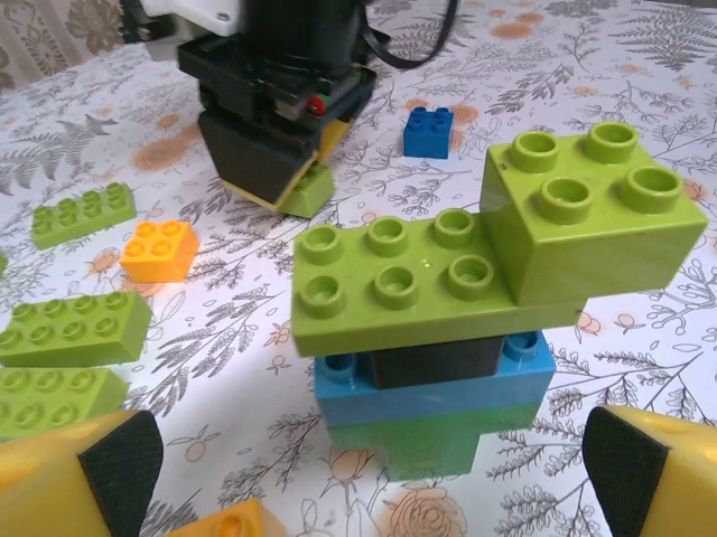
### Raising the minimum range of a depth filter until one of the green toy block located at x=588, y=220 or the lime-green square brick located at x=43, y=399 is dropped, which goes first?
the green toy block

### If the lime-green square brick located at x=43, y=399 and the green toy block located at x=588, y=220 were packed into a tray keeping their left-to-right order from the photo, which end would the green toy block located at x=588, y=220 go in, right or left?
right

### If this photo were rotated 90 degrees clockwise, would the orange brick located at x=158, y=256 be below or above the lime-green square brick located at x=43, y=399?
below

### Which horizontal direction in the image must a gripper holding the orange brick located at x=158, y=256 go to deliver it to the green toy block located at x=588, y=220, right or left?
right

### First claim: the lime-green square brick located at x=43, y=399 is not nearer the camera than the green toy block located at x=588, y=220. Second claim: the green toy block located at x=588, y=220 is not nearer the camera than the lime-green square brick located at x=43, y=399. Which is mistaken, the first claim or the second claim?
the second claim

